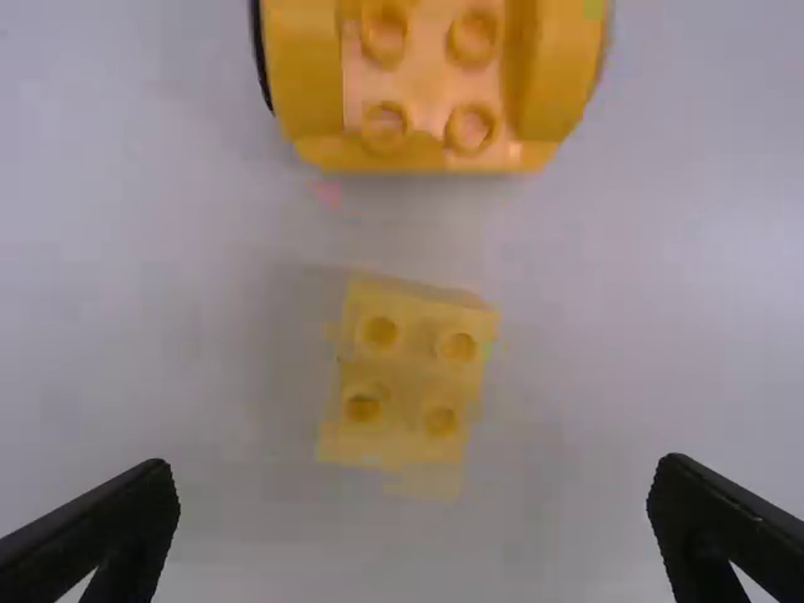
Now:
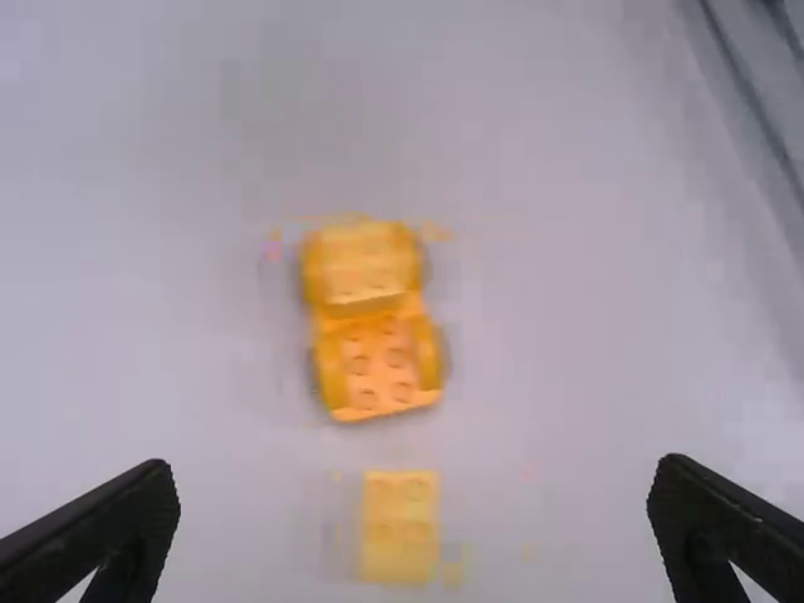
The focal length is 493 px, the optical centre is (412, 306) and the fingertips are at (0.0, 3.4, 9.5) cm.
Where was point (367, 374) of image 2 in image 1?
[395, 69]
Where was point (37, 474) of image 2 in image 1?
out of view
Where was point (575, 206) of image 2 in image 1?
out of view
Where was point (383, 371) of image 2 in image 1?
[436, 68]
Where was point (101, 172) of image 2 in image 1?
out of view
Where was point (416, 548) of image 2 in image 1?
[428, 442]
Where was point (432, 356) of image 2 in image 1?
[592, 51]
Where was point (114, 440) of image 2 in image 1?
out of view
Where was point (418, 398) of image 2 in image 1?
[500, 156]
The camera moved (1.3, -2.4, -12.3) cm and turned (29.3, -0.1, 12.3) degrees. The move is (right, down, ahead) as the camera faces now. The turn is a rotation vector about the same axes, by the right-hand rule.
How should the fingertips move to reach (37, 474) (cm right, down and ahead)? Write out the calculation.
Same point in image 1: out of view, so can't triangulate
Estimated depth ≈ 21.7 cm
Right of the camera ≈ -16.8 cm
Down from the camera ≈ 7.5 cm
Offset = (right, down, depth) − fingertips = (-16.8, 7.5, 21.7) − (0.0, 3.4, 9.5) = (-16.8, 4.1, 12.2) cm
Would closing now pinch that exact spot? no
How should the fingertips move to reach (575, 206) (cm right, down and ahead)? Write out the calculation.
Same point in image 1: out of view, so can't triangulate
Estimated depth ≈ 28.0 cm
Right of the camera = (x − centre x) × depth ÷ focal length = (575 − 412) × 28.0 ÷ 493 = 9.3 cm
Down from the camera = (y − centre y) × depth ÷ focal length = (206 − 306) × 28.0 ÷ 493 = -5.7 cm
Offset = (right, down, depth) − fingertips = (9.3, -5.7, 28.0) − (0.0, 3.4, 9.5) = (9.3, -9.1, 18.5) cm
Would closing now pinch that exact spot? no
